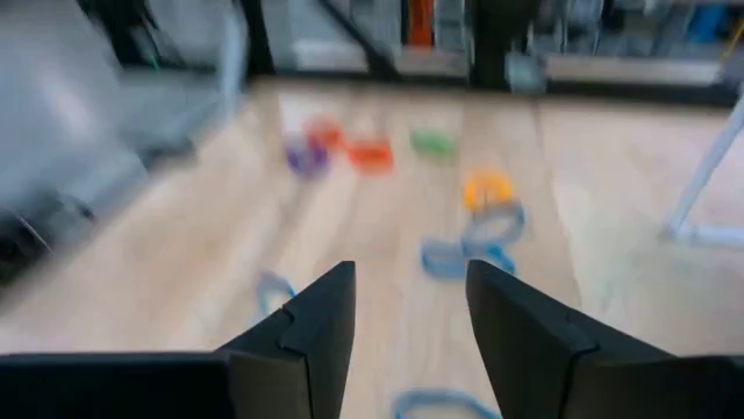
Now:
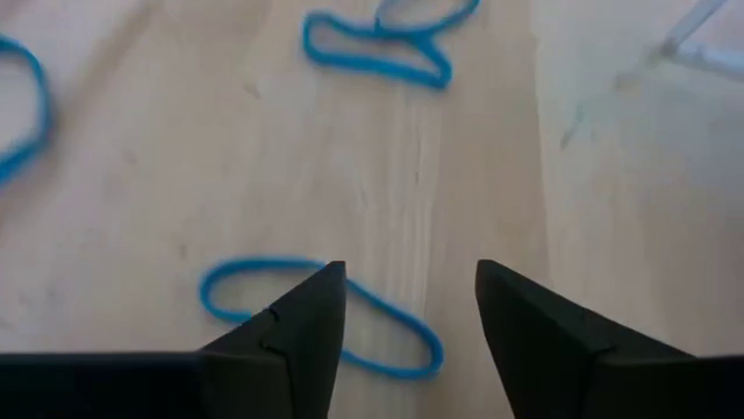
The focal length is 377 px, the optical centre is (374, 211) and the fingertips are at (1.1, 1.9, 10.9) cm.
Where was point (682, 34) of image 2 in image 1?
[674, 222]
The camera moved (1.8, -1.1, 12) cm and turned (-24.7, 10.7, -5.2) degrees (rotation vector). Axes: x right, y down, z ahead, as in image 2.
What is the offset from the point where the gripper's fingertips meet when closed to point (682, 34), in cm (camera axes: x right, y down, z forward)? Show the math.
In image 1: (674, 222)
Lens distortion: small
With the camera's turn undone = (674, 222) rotated by (24.7, -10.7, 5.2) degrees = (592, 84)
Parallax in x = 592 - 682 = -90 px
Pixels from centre = 592 - 374 = 218 px
Depth = (focal length * move right - pixels from centre * move ahead) / parallax = (377 * 1.8 - 218 * 12) / (-90) = (678.6 - 2616) / (-90) = -1937.4 / (-90) = 21.5 cm
Right of the camera ~ 17.8 cm
Down from the camera ~ -10.3 cm
From the fingertips = (right, down, depth) - fingertips = (17.8, -10.3, 21.5) - (1.1, 1.9, 10.9) = (16.7, -12.2, 10.6) cm
Would the fingertips close on that exact spot? no
